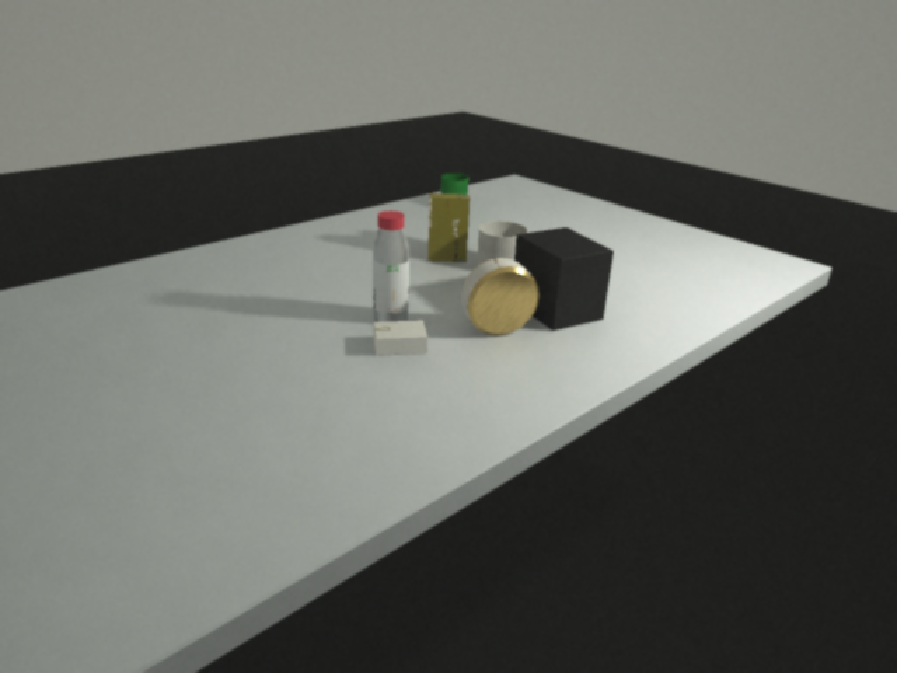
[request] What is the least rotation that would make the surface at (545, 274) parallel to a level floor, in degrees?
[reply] 90
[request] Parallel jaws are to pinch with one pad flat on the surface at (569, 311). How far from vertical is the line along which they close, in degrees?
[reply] 90
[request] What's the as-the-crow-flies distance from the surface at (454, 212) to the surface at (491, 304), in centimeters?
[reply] 23.8
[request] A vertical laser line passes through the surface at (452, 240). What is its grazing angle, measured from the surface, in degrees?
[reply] 0
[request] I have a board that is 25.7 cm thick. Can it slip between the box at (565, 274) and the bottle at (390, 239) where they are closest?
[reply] no
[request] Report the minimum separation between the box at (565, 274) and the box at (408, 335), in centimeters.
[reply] 14.6
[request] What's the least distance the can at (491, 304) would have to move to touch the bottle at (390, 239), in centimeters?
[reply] 6.4
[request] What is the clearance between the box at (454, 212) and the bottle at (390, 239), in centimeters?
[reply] 16.9
